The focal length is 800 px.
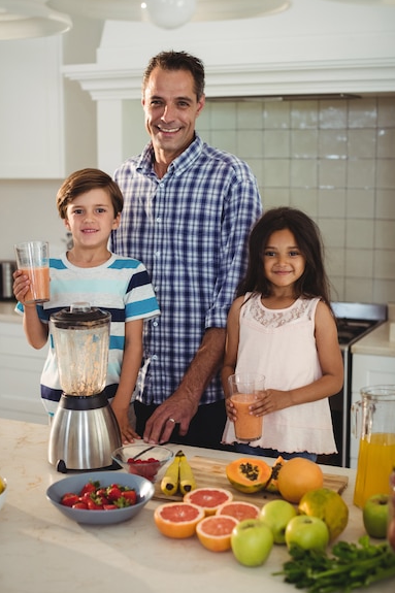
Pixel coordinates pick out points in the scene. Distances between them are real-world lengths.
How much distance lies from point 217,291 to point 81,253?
414mm

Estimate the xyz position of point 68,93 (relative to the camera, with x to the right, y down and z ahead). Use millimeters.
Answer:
(-604, -952, 3754)

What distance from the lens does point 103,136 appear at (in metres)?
3.44

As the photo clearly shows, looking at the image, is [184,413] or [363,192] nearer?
[184,413]

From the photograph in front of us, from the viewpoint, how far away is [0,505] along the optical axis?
1.45 m

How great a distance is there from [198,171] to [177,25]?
97 cm

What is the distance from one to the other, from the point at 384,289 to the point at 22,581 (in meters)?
2.66

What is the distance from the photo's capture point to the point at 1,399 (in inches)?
150

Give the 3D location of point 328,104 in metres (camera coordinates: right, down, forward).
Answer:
(0.59, -0.86, 3.60)

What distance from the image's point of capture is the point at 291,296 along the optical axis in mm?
2219

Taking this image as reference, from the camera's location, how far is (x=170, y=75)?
222cm

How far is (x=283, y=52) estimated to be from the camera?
3025 mm

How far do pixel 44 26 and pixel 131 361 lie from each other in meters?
0.84

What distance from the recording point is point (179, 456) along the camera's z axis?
1610 millimetres

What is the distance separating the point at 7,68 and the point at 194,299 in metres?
2.07

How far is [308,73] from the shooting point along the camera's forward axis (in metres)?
3.05

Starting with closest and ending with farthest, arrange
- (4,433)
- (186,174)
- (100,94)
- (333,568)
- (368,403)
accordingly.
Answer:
1. (333,568)
2. (368,403)
3. (4,433)
4. (186,174)
5. (100,94)

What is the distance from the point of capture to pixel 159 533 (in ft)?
4.74

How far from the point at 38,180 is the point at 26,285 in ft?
8.10

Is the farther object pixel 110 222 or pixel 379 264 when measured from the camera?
pixel 379 264

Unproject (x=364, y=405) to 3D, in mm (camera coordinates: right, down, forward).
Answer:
(314, 205, 1512)

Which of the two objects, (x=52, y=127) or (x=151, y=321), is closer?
(x=151, y=321)

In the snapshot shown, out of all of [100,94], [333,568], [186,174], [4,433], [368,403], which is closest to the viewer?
[333,568]
